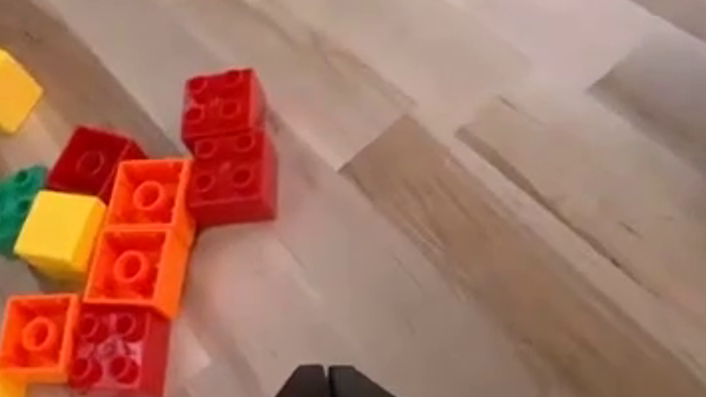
What's the actual width across the small red block at (226, 106) in centimeters? Answer in JSON.
Answer: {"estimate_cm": 3.5}
Along the viewing direction, how far away is the small red block at (226, 106) in centimeters? Answer in JSON.
Answer: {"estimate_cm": 27.3}
